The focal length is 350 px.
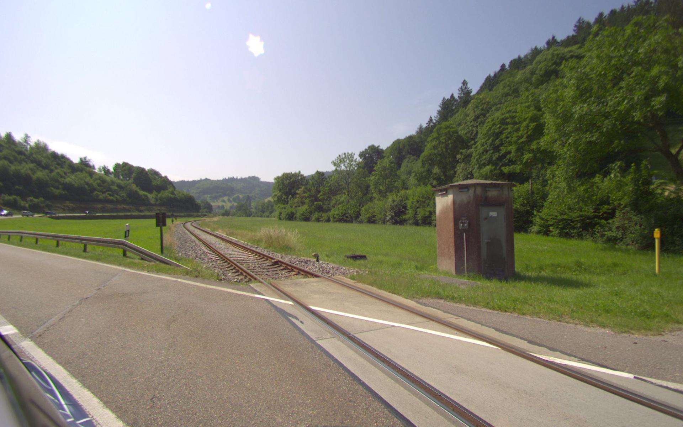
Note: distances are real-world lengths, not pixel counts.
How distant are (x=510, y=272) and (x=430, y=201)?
4565 centimetres

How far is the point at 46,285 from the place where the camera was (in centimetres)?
783

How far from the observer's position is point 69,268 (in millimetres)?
10426

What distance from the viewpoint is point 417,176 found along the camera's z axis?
49.9 metres

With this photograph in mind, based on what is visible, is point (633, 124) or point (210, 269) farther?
point (633, 124)

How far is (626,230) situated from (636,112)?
870 cm

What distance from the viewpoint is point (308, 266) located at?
11595 millimetres

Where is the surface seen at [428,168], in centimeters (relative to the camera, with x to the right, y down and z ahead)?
(1259, -575, 4835)

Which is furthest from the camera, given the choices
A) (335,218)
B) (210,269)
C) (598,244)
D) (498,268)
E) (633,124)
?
(335,218)

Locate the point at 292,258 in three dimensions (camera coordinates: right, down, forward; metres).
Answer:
(-1.84, 1.87, 14.95)

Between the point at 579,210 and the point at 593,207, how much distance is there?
31.5 inches

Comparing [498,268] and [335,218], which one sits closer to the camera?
[498,268]

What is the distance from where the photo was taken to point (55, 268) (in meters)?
10.6

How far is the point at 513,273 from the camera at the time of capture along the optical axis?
8.88 meters

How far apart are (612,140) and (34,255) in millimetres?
28551

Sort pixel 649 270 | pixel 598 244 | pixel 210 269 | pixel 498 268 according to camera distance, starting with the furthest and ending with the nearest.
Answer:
pixel 598 244 > pixel 649 270 > pixel 210 269 > pixel 498 268

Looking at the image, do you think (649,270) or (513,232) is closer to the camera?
(513,232)

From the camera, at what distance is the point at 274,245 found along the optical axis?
20025 mm

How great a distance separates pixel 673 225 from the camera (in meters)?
18.2

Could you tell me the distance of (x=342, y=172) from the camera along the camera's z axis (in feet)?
262

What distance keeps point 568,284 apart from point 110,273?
37.3 ft

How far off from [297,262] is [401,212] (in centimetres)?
4763

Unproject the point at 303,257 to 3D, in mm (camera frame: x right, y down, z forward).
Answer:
(-1415, 1882, 15310)
